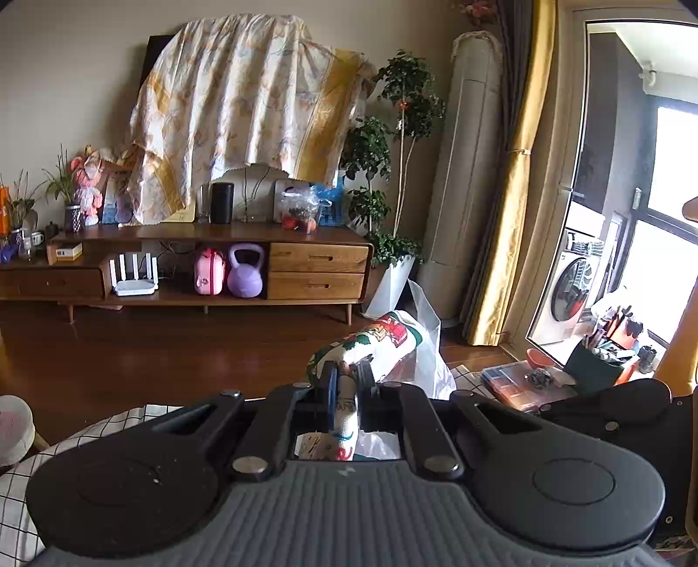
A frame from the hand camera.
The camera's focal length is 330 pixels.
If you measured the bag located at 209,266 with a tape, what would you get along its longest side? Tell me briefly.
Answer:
The estimate for the length of the bag located at 209,266 is 23 cm.
